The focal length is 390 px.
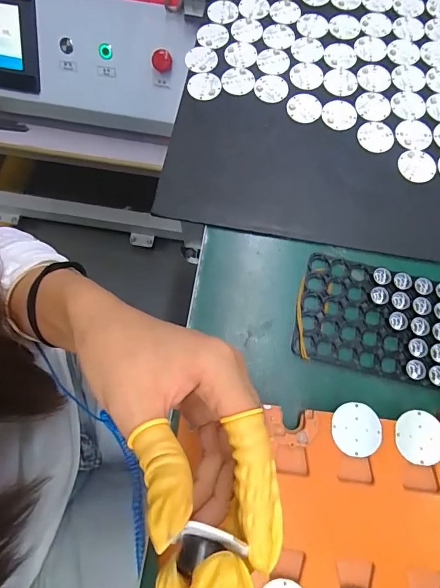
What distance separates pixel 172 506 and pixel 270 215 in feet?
0.993

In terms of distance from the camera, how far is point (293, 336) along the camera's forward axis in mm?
373

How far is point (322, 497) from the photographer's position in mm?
320

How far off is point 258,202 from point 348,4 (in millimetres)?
305

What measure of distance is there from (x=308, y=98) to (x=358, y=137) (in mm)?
74

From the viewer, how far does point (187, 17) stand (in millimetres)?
493

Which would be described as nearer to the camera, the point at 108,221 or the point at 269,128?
the point at 269,128

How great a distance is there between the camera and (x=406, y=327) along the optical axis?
36.6cm

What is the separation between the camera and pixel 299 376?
0.366 m

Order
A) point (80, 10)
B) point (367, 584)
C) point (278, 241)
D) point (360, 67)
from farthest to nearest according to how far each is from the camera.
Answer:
point (80, 10)
point (360, 67)
point (278, 241)
point (367, 584)

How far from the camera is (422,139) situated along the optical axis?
1.366ft

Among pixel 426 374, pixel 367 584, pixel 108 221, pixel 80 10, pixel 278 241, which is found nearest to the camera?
pixel 367 584

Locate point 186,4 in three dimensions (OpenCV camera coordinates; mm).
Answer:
(-44, -381, 478)

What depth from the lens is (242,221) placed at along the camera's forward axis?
0.400 meters

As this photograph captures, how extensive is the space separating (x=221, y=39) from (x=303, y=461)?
0.464m

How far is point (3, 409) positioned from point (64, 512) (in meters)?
0.244

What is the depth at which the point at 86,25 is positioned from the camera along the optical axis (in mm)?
537

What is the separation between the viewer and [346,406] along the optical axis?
332 millimetres

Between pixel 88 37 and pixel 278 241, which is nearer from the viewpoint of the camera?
pixel 278 241

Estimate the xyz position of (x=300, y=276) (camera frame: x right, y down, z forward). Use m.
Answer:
(0.079, -0.019, 0.386)

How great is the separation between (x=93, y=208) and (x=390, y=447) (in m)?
0.901

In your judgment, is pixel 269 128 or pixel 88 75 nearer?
pixel 269 128

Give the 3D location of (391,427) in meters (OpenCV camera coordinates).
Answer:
(0.138, 0.104, 0.328)
